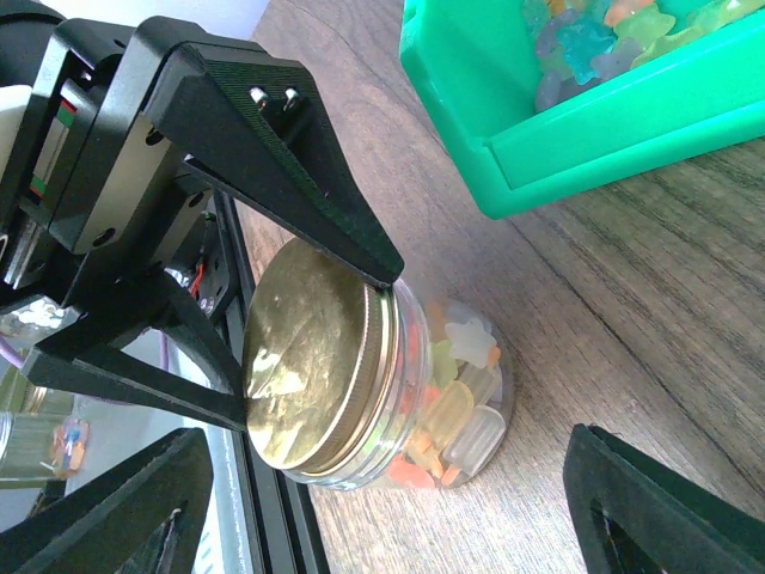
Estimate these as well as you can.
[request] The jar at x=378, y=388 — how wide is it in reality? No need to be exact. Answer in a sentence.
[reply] The jar at x=378, y=388 measures 69 millimetres across.
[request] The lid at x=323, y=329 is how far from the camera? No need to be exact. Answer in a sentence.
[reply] In this image, the depth of the lid at x=323, y=329 is roughly 150 millimetres.
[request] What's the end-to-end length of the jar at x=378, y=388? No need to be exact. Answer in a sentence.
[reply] End to end, the jar at x=378, y=388 spans about 105 millimetres.
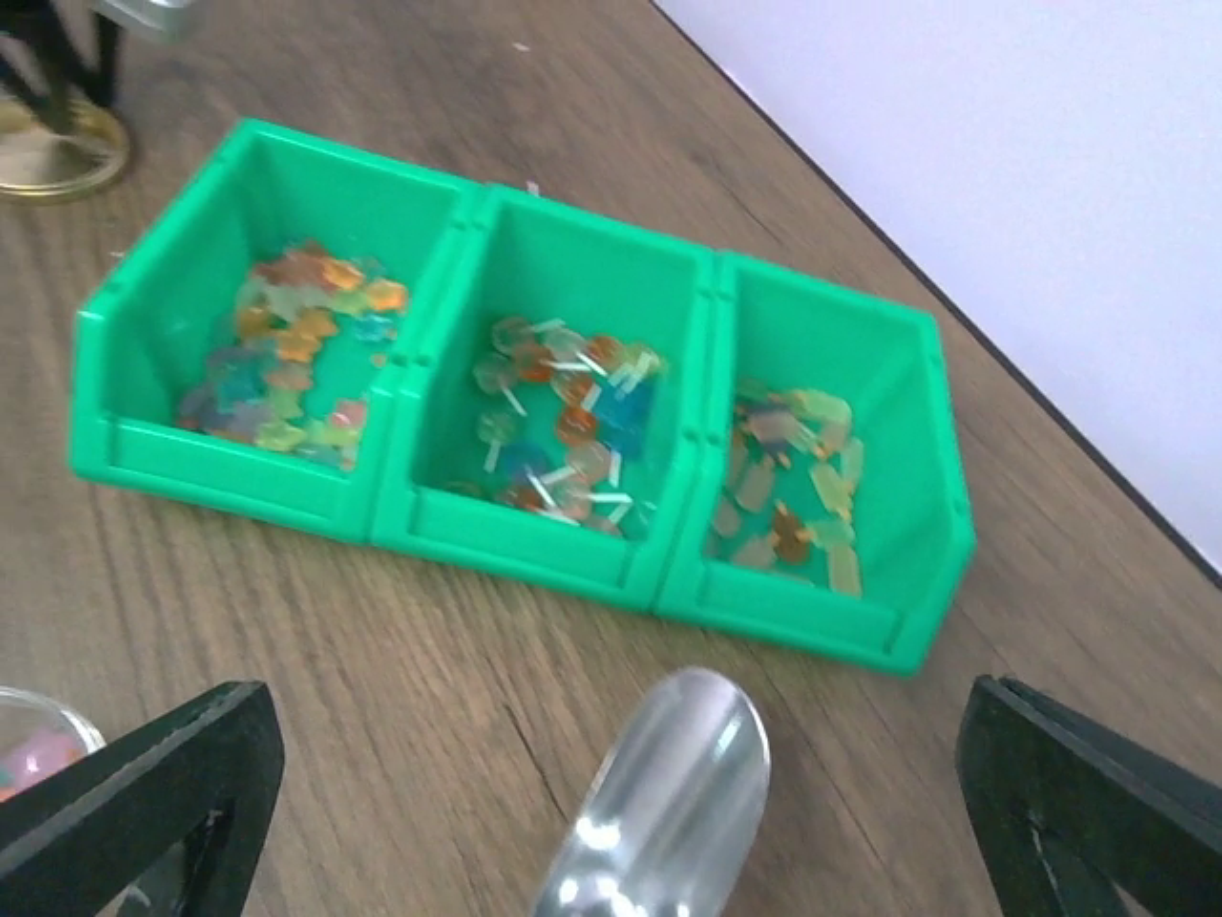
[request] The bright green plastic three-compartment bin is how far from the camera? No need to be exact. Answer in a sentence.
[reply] In this image, the depth of the bright green plastic three-compartment bin is roughly 340 millimetres.
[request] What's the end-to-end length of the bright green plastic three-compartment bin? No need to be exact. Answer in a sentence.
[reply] End to end, the bright green plastic three-compartment bin spans about 365 millimetres.
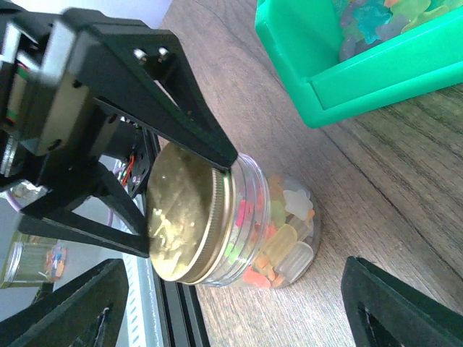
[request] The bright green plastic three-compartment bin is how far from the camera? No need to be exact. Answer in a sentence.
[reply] In this image, the depth of the bright green plastic three-compartment bin is roughly 122 millimetres.
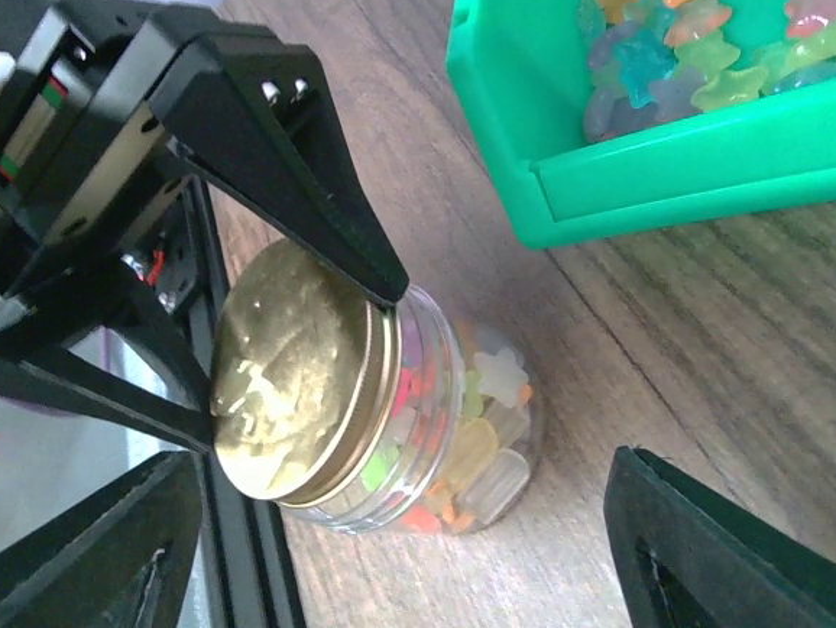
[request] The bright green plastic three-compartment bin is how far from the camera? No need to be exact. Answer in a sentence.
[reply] In this image, the depth of the bright green plastic three-compartment bin is roughly 138 millimetres.
